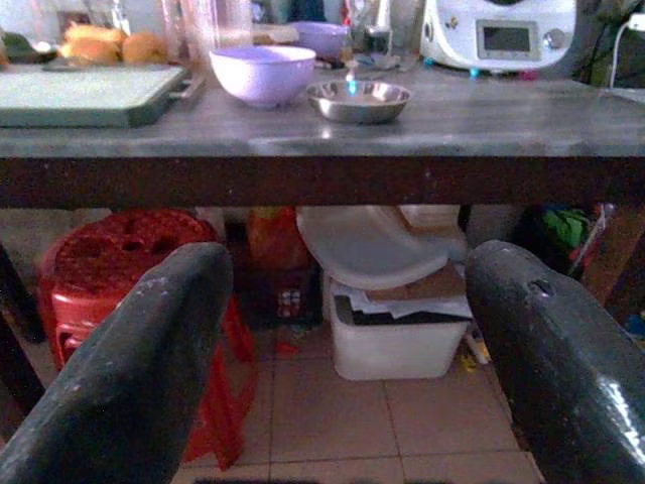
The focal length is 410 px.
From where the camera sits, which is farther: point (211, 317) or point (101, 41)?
point (101, 41)

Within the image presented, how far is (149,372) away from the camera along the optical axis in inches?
2.40

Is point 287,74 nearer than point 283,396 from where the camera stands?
Yes

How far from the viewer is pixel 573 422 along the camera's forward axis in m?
0.061

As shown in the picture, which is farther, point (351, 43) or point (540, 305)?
point (351, 43)

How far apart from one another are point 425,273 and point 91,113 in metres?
0.721

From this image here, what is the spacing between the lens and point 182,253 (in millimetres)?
88

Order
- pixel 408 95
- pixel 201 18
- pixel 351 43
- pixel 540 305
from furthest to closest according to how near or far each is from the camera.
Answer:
pixel 351 43 > pixel 201 18 > pixel 408 95 > pixel 540 305

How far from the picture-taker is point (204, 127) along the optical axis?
0.445 metres

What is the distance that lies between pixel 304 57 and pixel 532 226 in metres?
0.872

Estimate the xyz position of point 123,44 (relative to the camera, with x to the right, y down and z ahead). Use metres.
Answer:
(-0.335, -0.325, 0.677)

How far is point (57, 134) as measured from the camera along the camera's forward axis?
1.376 feet

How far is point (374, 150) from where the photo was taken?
0.432 m

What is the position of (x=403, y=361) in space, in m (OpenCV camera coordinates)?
(0.193, 0.298, 1.014)

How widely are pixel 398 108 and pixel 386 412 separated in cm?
71.2

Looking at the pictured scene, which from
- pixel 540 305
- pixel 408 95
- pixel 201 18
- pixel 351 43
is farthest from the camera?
pixel 351 43

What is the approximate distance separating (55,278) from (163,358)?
0.683 metres

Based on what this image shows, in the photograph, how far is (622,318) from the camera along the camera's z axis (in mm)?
611

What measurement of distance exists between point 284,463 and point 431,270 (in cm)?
51.6

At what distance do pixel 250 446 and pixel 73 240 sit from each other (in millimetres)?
534

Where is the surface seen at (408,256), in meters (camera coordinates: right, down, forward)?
(0.189, 0.036, 0.934)

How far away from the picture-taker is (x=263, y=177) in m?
0.440

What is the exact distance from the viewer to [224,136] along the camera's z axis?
0.425 m
